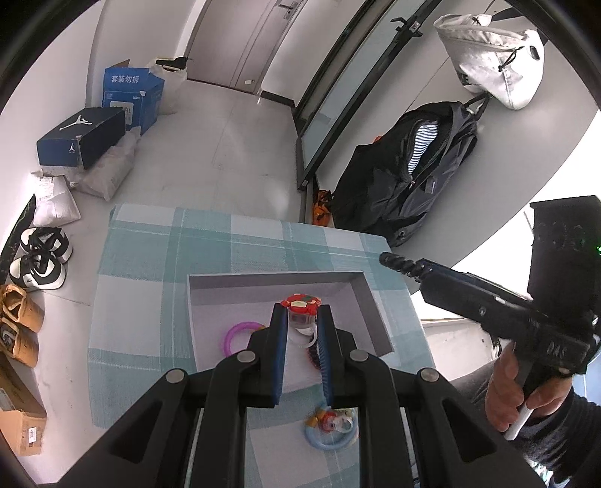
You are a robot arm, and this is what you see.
Operator: How far is the point at (x=478, y=339) from where the picture was taken?
Robot: 1.254 m
Operator: Is the point at (x=284, y=170) farther from the camera than the point at (x=312, y=204), or is it the other way around?
Robot: the point at (x=284, y=170)
Operator: How far away does the point at (x=186, y=175) sit from the point where this was shot?
Robot: 0.880 m
Operator: Q: distance between the point at (x=430, y=117) and the point at (x=272, y=348)?
Robot: 0.553 m
Operator: Please report the distance between the lens and the point at (x=272, y=348).
Robot: 0.084 m
